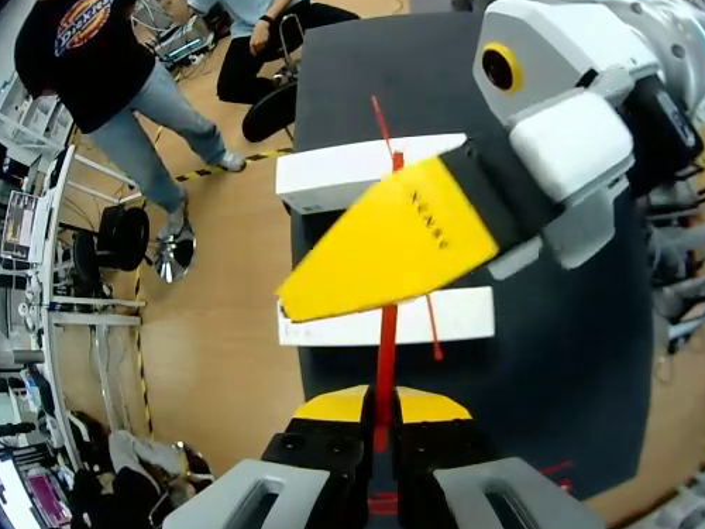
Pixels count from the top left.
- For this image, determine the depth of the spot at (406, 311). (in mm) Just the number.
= 356
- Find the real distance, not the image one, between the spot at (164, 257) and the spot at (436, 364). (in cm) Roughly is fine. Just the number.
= 162
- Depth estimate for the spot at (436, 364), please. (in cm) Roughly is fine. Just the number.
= 44
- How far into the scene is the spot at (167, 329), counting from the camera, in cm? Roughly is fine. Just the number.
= 148
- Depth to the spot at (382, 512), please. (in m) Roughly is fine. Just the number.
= 0.41
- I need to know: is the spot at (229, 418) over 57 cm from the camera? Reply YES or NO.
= YES.
